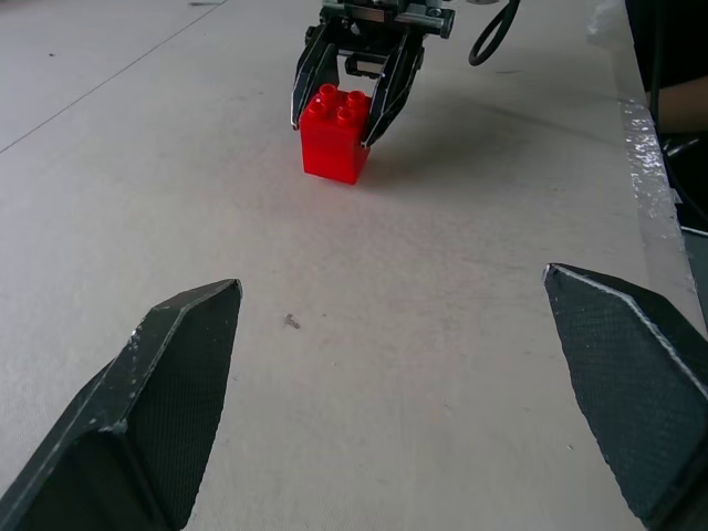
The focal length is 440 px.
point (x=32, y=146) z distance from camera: 10.5 inches
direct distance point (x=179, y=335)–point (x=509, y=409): 5.3 inches
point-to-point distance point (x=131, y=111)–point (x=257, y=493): 10.6 inches
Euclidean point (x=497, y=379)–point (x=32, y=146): 11.7 inches
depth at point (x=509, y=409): 6.4 inches
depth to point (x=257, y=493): 5.6 inches
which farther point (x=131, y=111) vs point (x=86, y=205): point (x=131, y=111)
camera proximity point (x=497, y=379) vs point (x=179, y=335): point (x=179, y=335)
